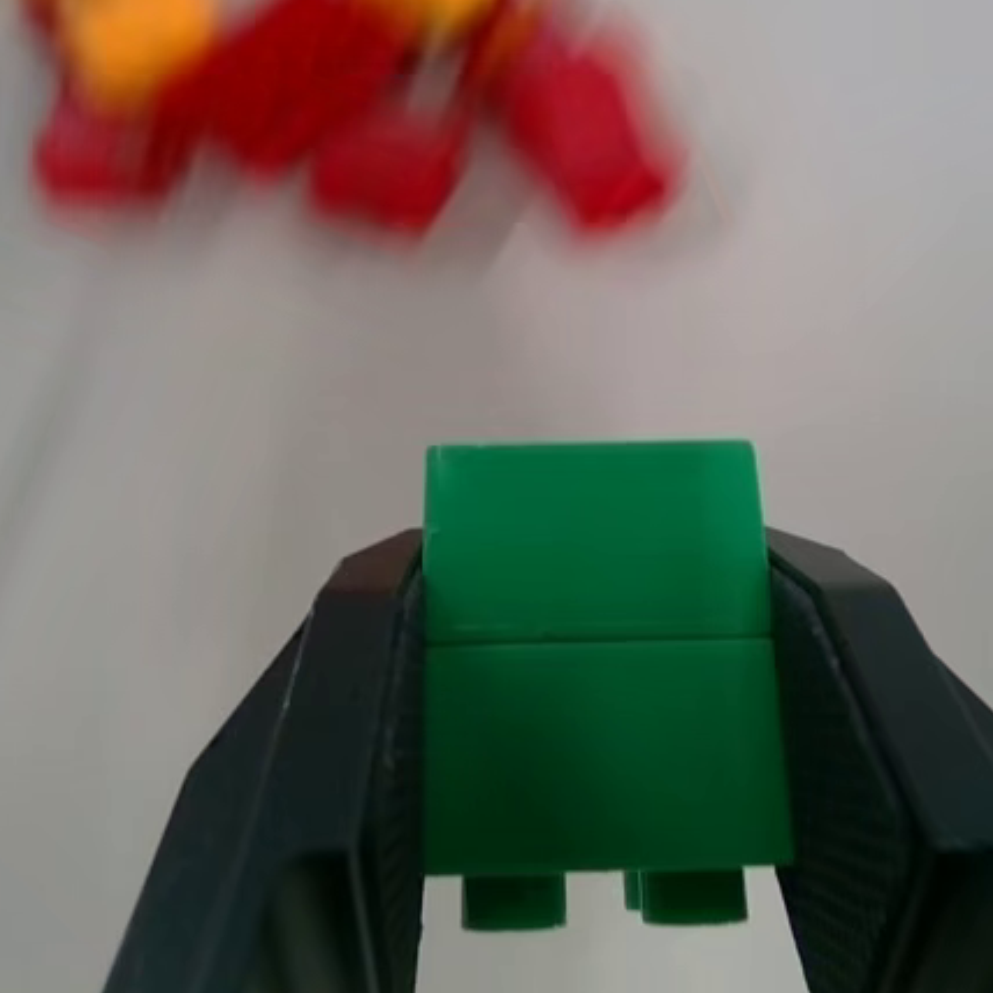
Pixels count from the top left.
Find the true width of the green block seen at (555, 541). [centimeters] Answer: 1.8 cm
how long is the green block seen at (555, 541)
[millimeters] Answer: 31 mm
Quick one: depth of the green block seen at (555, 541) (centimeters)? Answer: 8.5 cm
